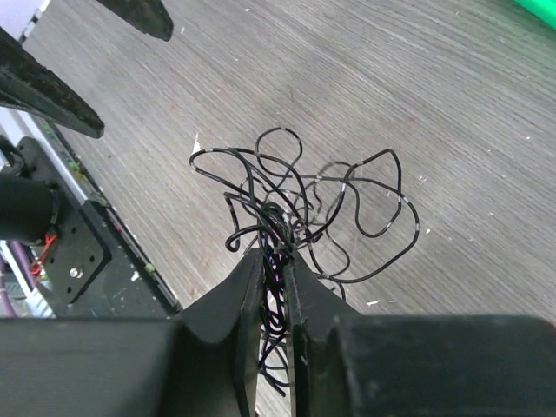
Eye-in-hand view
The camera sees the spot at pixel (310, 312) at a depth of 0.084 metres.
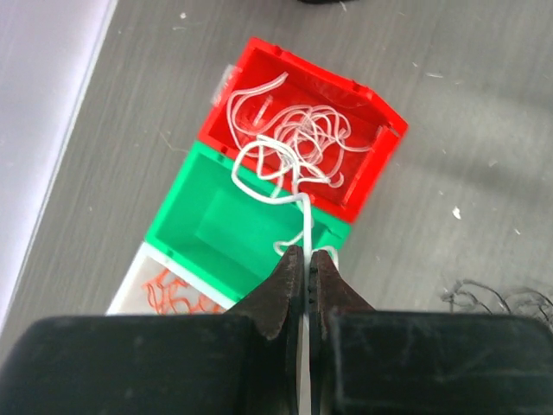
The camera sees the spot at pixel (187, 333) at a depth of 0.035 metres.
